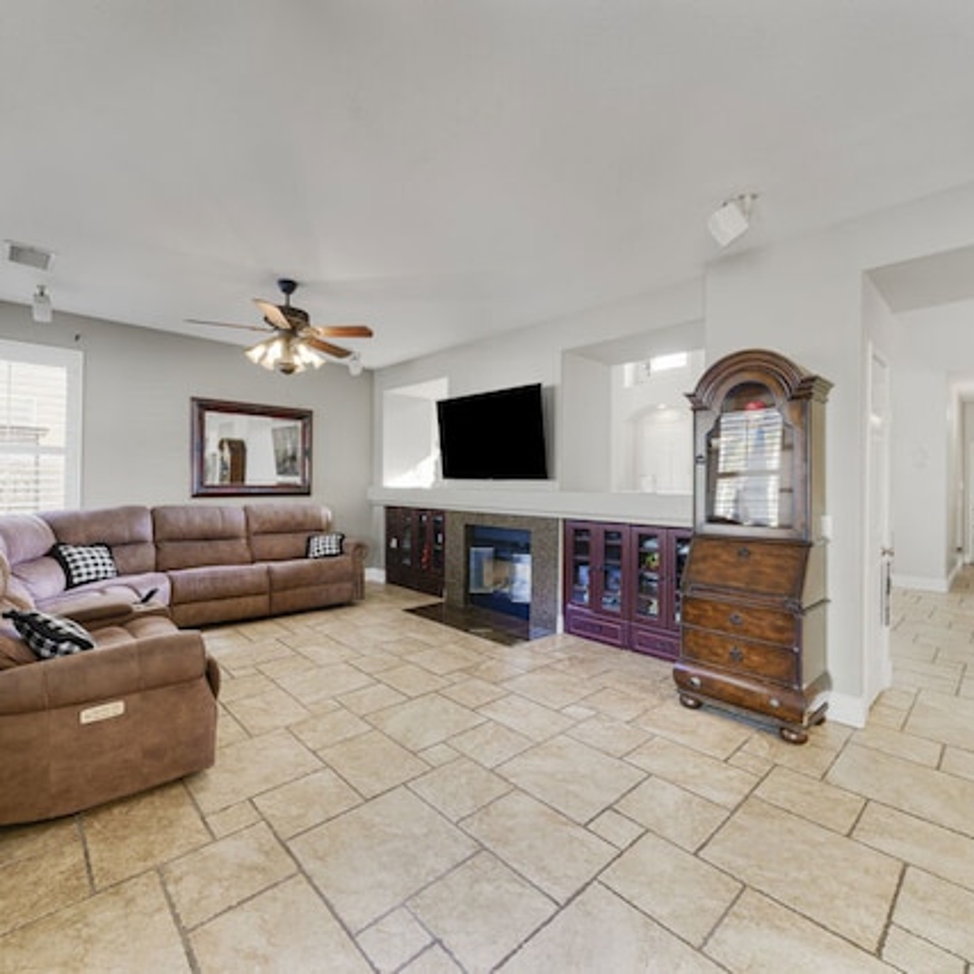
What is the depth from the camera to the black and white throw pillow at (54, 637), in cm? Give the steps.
Edge pixels: (3, 619), (96, 644)
Real size across the view ≈ 37.8 cm
Size in pixels = √((96 − 3)² + (644 − 619)²) = 96 px
Focal length ≈ 550 px
Depth = focal length × real size ÷ size in pixels = 550 × 37.8 ÷ 96 = 216.6 cm
